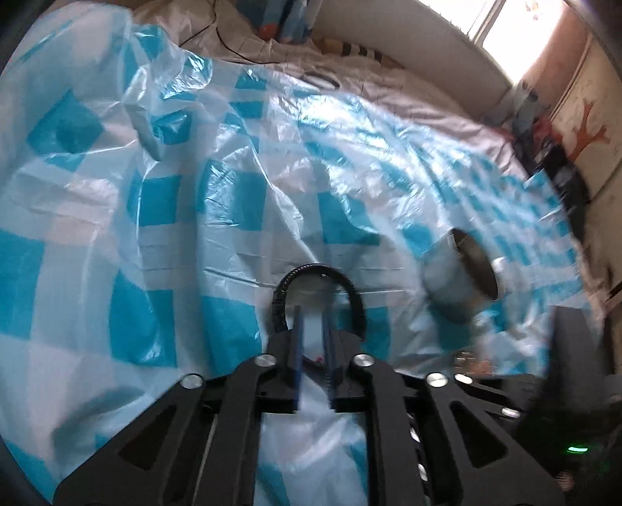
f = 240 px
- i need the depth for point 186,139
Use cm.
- about 20.5 centimeters
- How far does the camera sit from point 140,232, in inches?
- about 5.9 inches
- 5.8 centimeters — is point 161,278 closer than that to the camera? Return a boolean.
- false
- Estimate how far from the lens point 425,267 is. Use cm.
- about 23.1 centimeters
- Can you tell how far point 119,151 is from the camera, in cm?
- about 13.6 centimeters
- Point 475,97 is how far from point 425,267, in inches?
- about 51.6 inches
